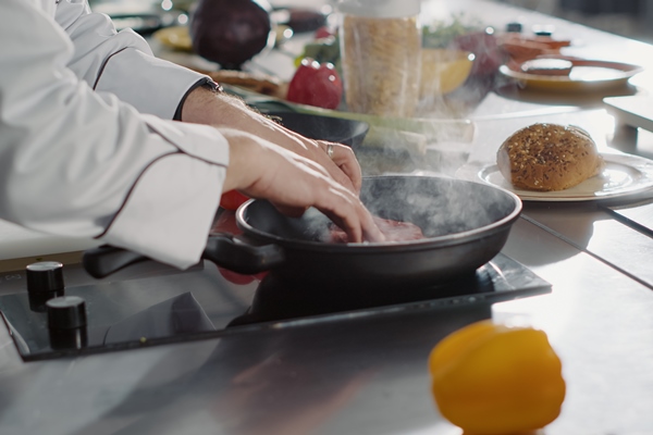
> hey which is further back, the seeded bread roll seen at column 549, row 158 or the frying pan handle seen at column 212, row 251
The seeded bread roll is farther.
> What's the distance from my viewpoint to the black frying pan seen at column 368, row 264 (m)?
Somewhere near 1.262 m.
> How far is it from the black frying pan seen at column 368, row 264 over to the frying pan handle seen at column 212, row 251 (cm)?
approx 14.6 cm
